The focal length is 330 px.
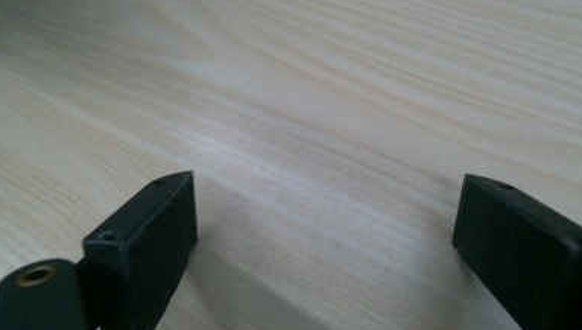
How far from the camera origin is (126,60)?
0.140 metres

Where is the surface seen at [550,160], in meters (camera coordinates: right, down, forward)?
(0.092, -0.002, 0.115)

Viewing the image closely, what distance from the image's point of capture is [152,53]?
0.142 m

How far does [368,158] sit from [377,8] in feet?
0.275

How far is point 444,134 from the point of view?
0.121m

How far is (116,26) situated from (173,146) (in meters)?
0.076

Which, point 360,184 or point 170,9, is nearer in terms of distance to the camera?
point 360,184

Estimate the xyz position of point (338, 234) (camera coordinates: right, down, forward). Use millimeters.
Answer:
(15, 22, 103)

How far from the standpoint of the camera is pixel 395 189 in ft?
0.363

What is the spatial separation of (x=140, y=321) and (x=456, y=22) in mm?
167

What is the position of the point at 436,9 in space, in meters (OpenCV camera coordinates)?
(0.069, -0.073, 0.155)

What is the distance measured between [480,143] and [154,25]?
0.147 metres

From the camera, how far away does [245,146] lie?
0.119m

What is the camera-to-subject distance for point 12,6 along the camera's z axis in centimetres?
15.8

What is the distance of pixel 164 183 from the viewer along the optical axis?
0.078 meters

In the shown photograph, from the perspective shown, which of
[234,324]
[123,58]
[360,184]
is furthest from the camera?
[123,58]

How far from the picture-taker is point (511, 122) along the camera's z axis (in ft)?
0.405

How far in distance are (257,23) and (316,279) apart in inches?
4.52

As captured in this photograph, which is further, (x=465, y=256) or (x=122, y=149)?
(x=122, y=149)

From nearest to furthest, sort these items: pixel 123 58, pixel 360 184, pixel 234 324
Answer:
pixel 234 324, pixel 360 184, pixel 123 58

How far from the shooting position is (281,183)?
0.112 meters

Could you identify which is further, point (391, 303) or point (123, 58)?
point (123, 58)

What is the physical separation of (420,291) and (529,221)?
1.58 inches
